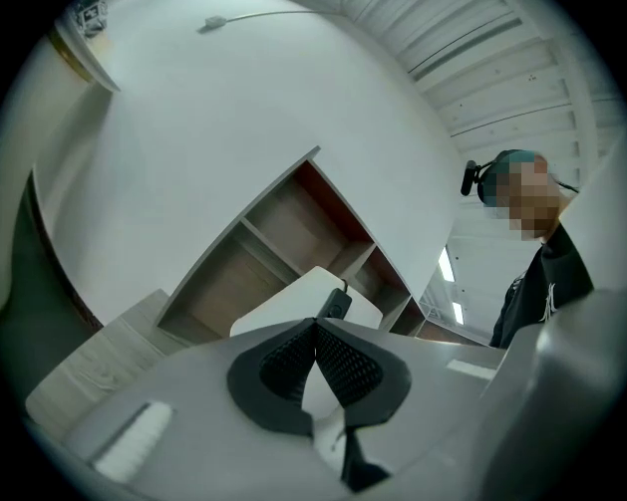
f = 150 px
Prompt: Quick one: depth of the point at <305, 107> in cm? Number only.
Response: 43.6

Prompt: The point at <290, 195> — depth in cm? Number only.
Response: 44.4

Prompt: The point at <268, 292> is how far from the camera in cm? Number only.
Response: 45.0

